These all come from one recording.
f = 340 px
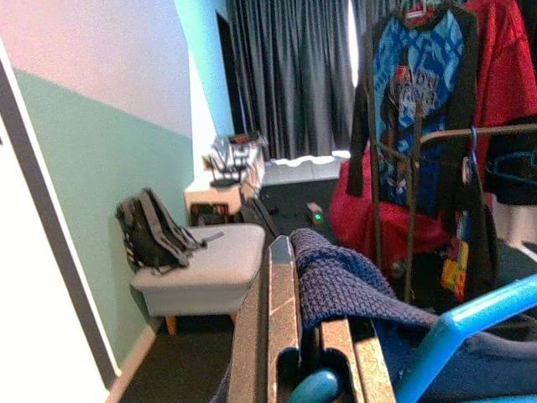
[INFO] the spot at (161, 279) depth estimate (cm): 128.4
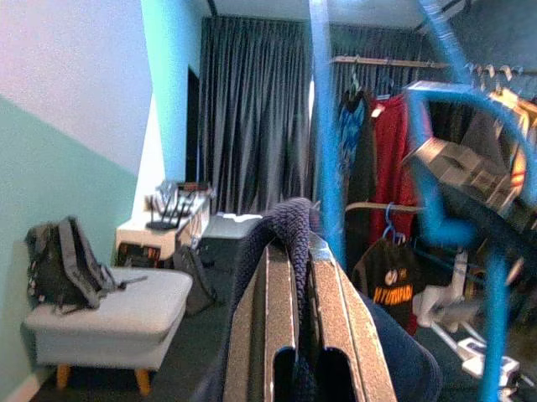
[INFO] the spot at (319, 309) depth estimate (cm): 7.2
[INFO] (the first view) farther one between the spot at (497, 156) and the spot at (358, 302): spot at (497, 156)
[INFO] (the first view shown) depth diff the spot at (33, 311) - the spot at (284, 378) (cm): 82.6
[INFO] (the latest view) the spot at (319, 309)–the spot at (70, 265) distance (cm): 130.5
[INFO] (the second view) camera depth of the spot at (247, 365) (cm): 6.4
